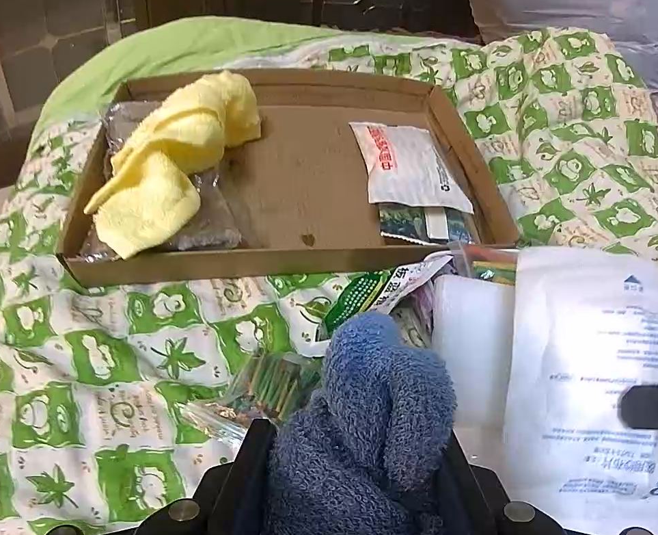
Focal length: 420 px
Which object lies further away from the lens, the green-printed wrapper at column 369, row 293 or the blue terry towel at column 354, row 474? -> green-printed wrapper
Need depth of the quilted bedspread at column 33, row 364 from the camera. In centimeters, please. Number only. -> 18.9
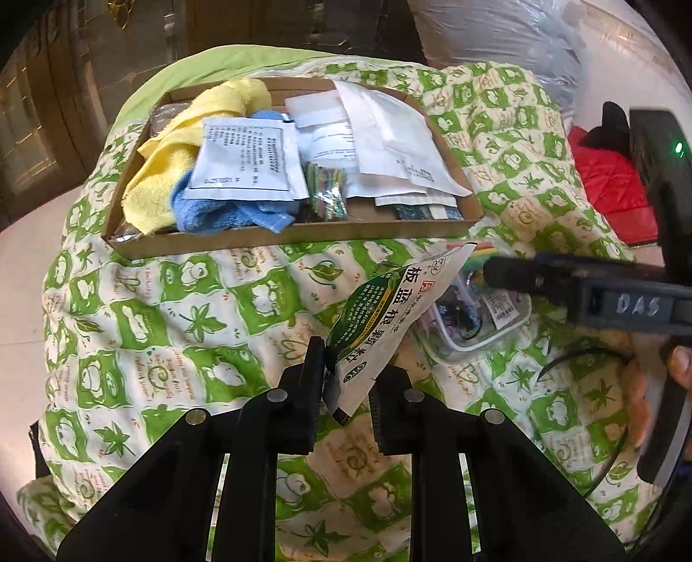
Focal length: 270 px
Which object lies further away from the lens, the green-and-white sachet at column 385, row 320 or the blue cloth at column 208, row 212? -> blue cloth
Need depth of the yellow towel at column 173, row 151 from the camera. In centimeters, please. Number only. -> 13.6
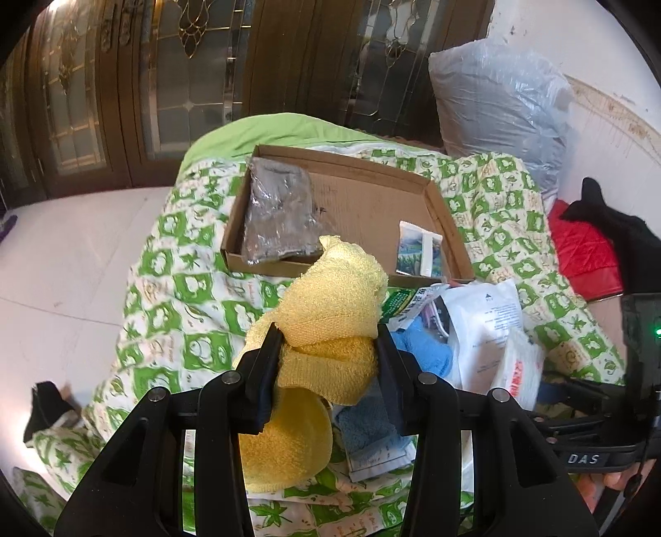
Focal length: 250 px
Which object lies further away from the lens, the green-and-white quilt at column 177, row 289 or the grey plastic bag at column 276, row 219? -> grey plastic bag
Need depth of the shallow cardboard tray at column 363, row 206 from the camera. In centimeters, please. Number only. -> 35.7
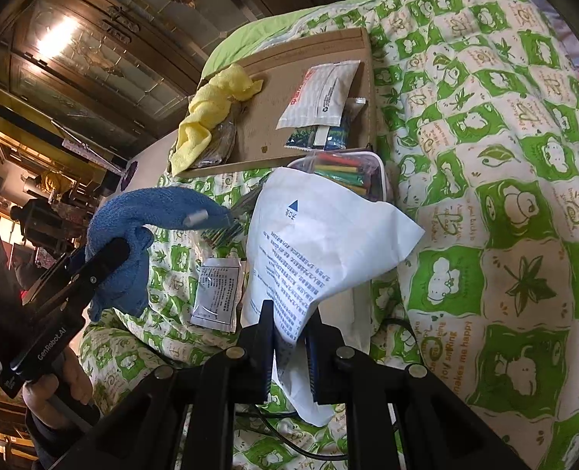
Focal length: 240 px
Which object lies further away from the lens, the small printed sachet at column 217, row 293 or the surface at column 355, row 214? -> small printed sachet at column 217, row 293
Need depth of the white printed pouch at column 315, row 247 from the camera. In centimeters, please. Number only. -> 9.1
